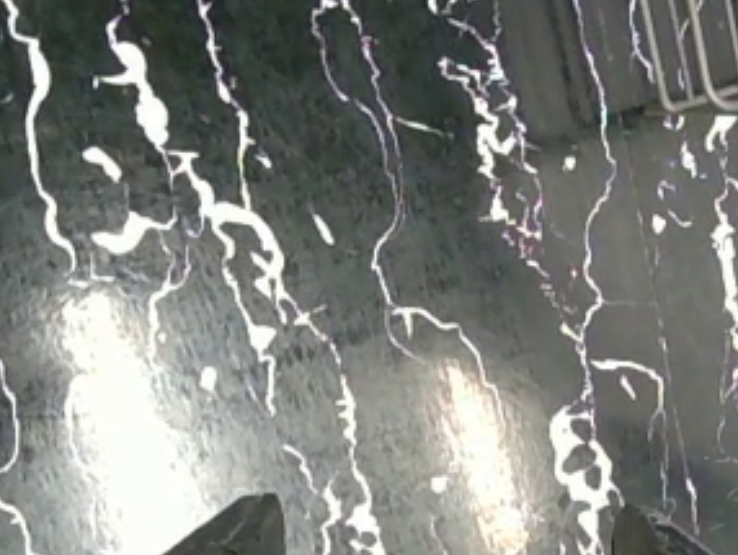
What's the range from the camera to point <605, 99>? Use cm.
37.8
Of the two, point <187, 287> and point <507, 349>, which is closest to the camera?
point <187, 287>
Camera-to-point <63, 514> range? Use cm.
28.5
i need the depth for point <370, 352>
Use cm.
33.2
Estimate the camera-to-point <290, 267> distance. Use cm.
31.9
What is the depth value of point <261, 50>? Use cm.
31.6
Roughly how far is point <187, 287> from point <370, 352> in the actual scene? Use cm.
6.4
